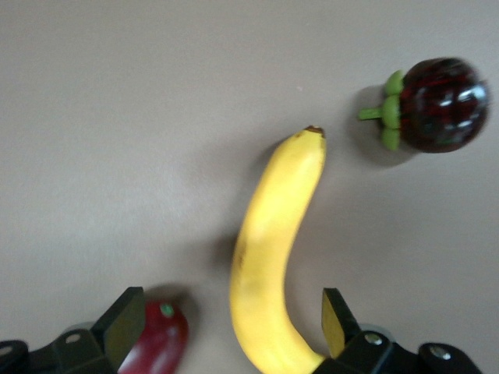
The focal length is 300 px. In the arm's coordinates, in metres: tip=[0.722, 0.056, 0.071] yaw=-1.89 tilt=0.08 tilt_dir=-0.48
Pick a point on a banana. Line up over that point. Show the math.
Banana: pixel (269, 257)
Where the gripper would land: (235, 283)
Error right in the image ≈ 0.023 m
Error up in the image ≈ 0.017 m
Image right, in the arm's axes = (cos(yaw), sin(yaw)) = (cos(-1.89), sin(-1.89)) = (-0.314, -0.949)
Image up, in the arm's axes = (-sin(yaw), cos(yaw)) = (0.949, -0.314)
Move = error right · image right + error up · image up = 0.023 · (-0.314, -0.949) + 0.017 · (0.949, -0.314) = (0.009, -0.027) m
Goal = tip + move = (0.722, 0.056) + (0.009, -0.027) = (0.731, 0.029) m
Length of the move = √(0.009² + (-0.027)²) = 0.028 m
Lined up to begin with (within 0.02 m)? 0.028 ≥ 0.02, so no
